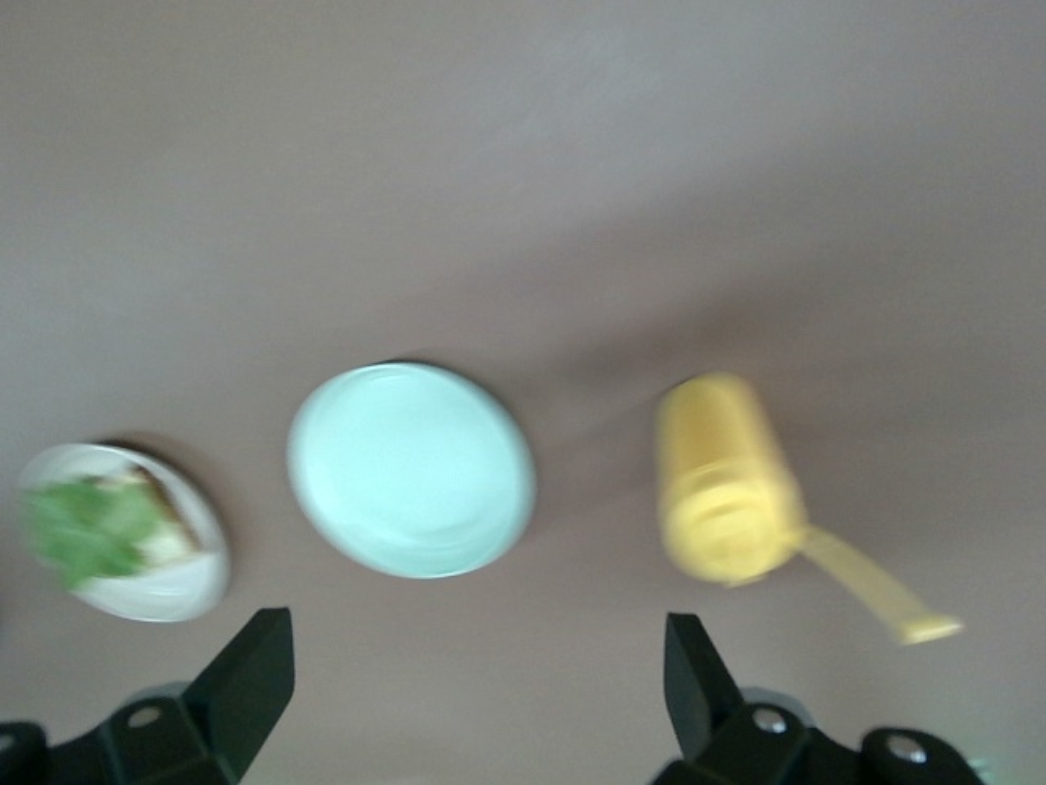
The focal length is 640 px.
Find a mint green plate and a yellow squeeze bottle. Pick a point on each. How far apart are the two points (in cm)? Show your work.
Mint green plate: pixel (412, 466), depth ≈ 54.1 cm
Yellow squeeze bottle: pixel (736, 522), depth ≈ 32.7 cm
Offset in the image plane ≈ 20.6 cm
Depth offset = 54.1 - 32.7 = 21.4 cm
Distance = √(offset in the image plane² + depth offset²) = √(20.6² + 21.4²) = 29.7 cm
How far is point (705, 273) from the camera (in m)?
0.449
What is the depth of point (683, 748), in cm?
13.0
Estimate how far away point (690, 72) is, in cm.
40.4
